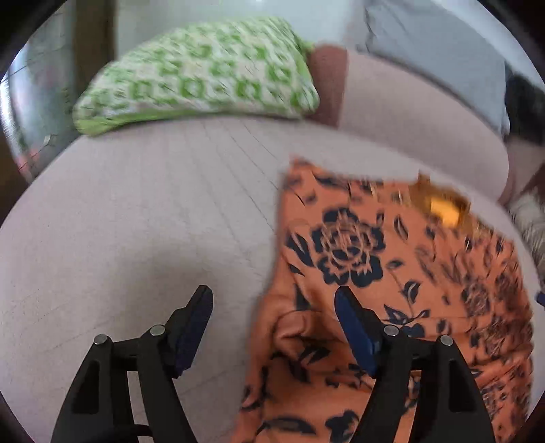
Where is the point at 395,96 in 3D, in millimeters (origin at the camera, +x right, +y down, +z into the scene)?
(292, -323, 349)

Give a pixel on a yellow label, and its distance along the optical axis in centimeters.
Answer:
(442, 208), 23.3 centimeters

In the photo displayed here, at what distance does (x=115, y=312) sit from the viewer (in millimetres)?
108

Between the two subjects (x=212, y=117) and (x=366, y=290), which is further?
(x=212, y=117)

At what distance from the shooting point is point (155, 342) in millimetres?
62

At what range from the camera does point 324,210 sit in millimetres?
191

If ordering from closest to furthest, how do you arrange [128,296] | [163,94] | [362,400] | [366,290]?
[362,400]
[128,296]
[366,290]
[163,94]

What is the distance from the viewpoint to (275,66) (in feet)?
0.904

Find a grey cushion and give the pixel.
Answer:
[439,51]

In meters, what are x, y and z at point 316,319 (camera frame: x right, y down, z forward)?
(0.028, 0.054, 0.121)

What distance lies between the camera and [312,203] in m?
0.195

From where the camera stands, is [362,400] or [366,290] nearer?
[362,400]

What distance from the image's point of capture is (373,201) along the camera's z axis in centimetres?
21.7

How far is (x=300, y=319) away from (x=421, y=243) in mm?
161

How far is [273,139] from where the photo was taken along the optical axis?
0.985 feet

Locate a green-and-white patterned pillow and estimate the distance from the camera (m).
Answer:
(201, 75), 0.266 m

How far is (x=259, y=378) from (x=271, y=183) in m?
0.184

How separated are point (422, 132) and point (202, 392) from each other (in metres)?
0.602

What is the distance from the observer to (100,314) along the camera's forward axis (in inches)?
4.10

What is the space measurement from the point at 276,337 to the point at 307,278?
4.8 cm

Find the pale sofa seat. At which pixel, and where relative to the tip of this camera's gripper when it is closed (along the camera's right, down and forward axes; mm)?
(136,211), offset (-131, -56, 41)

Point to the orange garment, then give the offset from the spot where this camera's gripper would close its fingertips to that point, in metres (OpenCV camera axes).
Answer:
(392,307), offset (0.092, 0.022, 0.003)
